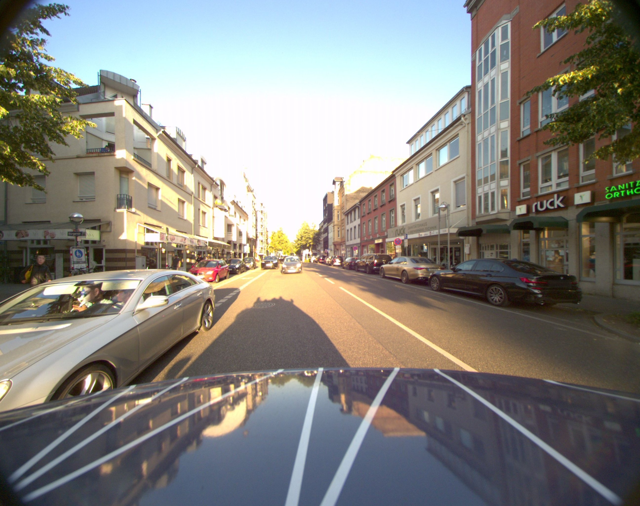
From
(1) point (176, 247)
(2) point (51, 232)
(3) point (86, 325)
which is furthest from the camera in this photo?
(1) point (176, 247)

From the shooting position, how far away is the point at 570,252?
8526mm

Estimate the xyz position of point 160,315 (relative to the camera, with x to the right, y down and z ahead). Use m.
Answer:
(-2.09, 0.77, 2.91)

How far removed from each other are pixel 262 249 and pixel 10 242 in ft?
177

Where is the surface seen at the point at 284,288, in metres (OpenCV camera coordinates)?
(-1.83, 1.63, 11.19)

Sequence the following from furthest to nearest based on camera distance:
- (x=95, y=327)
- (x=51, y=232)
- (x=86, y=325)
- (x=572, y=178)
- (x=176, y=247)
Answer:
(x=176, y=247), (x=51, y=232), (x=572, y=178), (x=86, y=325), (x=95, y=327)

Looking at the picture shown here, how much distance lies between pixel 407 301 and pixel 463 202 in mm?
9984

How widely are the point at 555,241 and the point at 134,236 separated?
20793mm

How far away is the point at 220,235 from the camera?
27917mm

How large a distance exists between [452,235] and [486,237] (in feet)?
6.85

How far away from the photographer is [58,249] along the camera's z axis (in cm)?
1326

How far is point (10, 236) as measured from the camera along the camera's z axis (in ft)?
39.7

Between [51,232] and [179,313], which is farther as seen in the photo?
[51,232]

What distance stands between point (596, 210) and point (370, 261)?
1267 centimetres

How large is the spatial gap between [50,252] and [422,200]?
25891 mm

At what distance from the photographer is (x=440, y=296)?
8942 mm

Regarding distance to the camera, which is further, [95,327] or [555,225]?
[555,225]

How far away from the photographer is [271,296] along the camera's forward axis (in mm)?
9038

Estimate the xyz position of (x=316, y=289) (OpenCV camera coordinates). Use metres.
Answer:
(-0.20, 1.56, 10.45)

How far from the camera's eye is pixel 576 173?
833 centimetres

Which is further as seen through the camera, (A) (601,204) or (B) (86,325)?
(A) (601,204)

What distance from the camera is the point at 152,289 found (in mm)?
3342

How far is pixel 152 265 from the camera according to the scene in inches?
646
